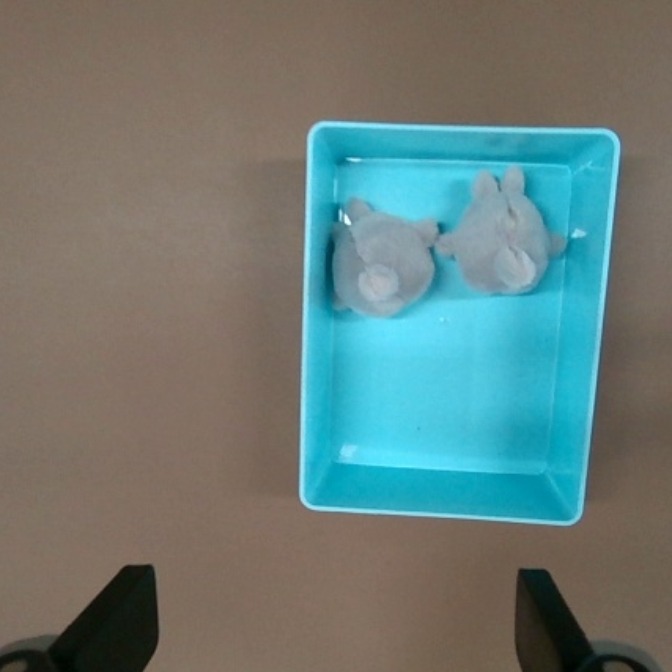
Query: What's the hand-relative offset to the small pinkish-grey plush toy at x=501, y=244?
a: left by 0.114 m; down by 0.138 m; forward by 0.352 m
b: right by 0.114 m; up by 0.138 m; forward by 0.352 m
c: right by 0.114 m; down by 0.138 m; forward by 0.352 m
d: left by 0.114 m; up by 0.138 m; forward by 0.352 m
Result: b: right by 0.114 m; up by 0.138 m; forward by 0.352 m
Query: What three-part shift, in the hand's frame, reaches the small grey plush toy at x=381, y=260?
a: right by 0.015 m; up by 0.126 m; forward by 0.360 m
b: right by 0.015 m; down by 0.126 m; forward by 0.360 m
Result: a: right by 0.015 m; up by 0.126 m; forward by 0.360 m
